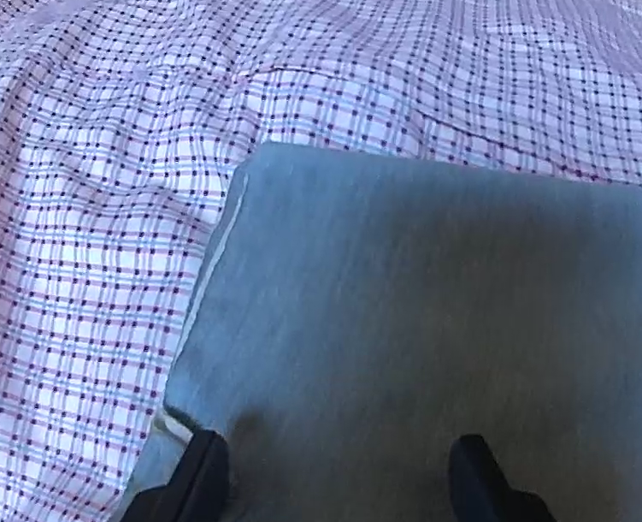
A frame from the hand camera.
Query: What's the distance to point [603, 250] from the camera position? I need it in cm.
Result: 14.6
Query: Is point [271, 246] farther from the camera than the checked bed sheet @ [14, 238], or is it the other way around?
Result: checked bed sheet @ [14, 238]
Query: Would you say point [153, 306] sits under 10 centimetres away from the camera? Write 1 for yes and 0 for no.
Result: 0
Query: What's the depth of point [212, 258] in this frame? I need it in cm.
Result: 15.3
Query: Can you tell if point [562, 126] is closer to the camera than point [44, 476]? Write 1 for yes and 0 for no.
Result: 0
